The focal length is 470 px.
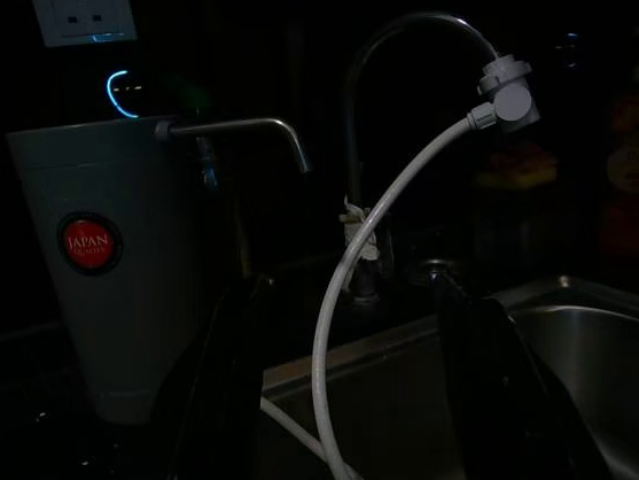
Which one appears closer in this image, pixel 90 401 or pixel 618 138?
pixel 90 401

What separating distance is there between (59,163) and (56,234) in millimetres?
50

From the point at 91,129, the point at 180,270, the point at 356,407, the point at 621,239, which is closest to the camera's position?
the point at 91,129

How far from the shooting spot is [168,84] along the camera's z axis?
0.436m

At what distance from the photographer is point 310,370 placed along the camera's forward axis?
1.530ft

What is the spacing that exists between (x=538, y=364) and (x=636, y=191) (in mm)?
600

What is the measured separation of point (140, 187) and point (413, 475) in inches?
16.15

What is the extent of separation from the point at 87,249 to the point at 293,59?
306 millimetres

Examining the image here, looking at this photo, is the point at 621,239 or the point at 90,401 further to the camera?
the point at 621,239

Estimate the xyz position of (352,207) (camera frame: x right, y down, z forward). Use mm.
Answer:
(37, -36, 514)

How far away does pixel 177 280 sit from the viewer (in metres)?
0.364

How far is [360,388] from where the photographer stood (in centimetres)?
47.1

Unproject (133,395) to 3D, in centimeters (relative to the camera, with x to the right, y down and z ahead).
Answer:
(-14.6, 12.2, 36.8)

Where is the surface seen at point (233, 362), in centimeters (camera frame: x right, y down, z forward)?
(-1.4, 2.0, 7.6)

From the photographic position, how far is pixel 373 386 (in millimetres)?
477

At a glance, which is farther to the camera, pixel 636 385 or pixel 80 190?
pixel 636 385

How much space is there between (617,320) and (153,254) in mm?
493

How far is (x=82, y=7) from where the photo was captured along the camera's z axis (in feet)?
1.371

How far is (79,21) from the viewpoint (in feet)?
1.378

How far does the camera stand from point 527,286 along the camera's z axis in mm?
580

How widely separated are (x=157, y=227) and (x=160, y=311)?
66mm

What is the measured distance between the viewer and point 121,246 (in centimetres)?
32.9

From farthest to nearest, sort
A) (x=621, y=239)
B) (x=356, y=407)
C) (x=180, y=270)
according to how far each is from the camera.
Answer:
1. (x=621, y=239)
2. (x=356, y=407)
3. (x=180, y=270)
